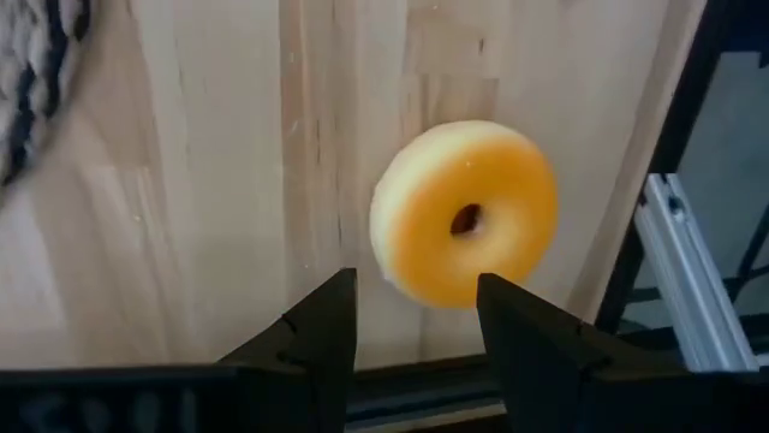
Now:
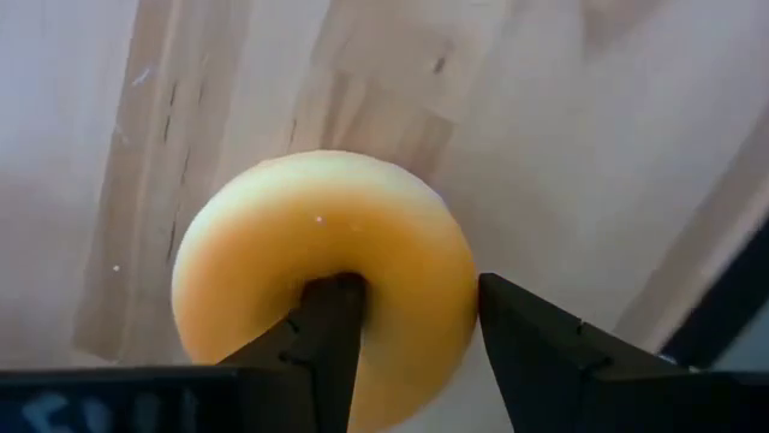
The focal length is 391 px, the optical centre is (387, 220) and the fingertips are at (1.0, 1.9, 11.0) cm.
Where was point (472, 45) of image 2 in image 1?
[497, 26]
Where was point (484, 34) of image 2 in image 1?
[502, 19]
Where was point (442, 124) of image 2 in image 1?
[491, 82]
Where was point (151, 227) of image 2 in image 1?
[323, 230]
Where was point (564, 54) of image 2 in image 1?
[549, 16]
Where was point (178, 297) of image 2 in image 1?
[393, 252]
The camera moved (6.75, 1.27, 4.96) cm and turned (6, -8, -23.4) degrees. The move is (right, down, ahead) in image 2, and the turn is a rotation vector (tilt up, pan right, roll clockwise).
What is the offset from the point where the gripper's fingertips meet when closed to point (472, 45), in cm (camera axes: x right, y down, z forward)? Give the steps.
Same point in image 1: (497, 26)
Lens distortion: small
Without the rotation = (497, 26) rotated by (-6, 8, 23.4) degrees = (615, 134)
Shift in x = 615 − 472 = 143 px
Pixels from centre = 615 − 387 = 228 px
Depth = (focal length × move right − pixels from centre × move ahead) ÷ shift = (391 × 6.75 − 228 × 4.96) ÷ 143 = (2639.25 − 1130.88) ÷ 143 = 1508.37 ÷ 143 = 10.5 cm
Right of the camera = (x − centre x) × depth ÷ focal length = (472 − 387) × 10.5 ÷ 391 = 2.3 cm
Down from the camera = (y − centre y) × depth ÷ focal length = (45 − 220) × 10.5 ÷ 391 = -4.7 cm
Offset = (right, down, depth) − fingertips = (2.3, -4.7, 10.5) − (1.0, 1.9, 11.0) = (1.3, -6.6, -0.5) cm
Is that point where the fingertips would close? no
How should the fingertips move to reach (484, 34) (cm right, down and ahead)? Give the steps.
Same point in image 1: (502, 19)
Lens distortion: small
Without the rotation = (502, 19) rotated by (-6, 8, 23.4) degrees = (622, 130)
Shift in x = 622 − 484 = 138 px
Pixels from centre = 622 − 387 = 235 px
Depth = (focal length × move right − pixels from centre × move ahead) ÷ shift = (391 × 6.75 − 235 × 4.96) ÷ 138 = (2639.25 − 1165.6) ÷ 138 = 1473.65 ÷ 138 = 10.7 cm
Right of the camera = (x − centre x) × depth ÷ focal length = (484 − 387) × 10.7 ÷ 391 = 2.7 cm
Down from the camera = (y − centre y) × depth ÷ focal length = (34 − 220) × 10.7 ÷ 391 = -5.1 cm
Offset = (right, down, depth) − fingertips = (2.7, -5.1, 10.7) − (1.0, 1.9, 11.0) = (1.7, -7.0, -0.3) cm
Is that point where the fingertips would close? no
